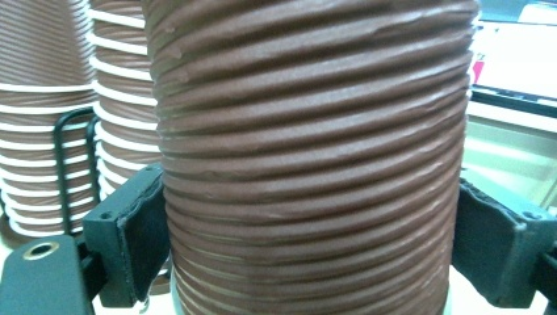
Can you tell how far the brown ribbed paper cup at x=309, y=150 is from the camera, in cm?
The brown ribbed paper cup at x=309, y=150 sits about 5.0cm away.
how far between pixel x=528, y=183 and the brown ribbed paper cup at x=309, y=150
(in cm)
approx 187.5cm
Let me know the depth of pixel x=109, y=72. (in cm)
Its depth is about 17.4cm.
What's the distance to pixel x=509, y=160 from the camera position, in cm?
Maybe 143.5cm.
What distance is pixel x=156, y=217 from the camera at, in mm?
76mm from the camera.
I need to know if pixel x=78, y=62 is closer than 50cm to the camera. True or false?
True.
